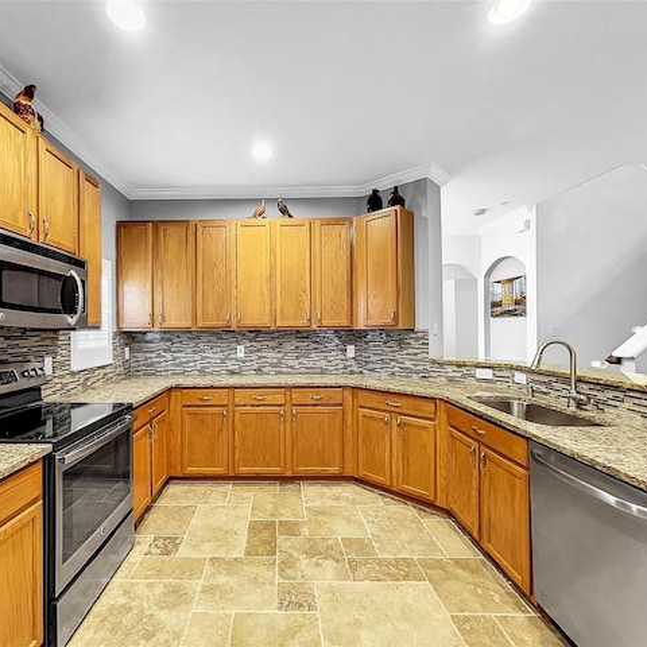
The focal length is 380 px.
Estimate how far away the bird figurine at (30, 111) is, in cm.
188.1
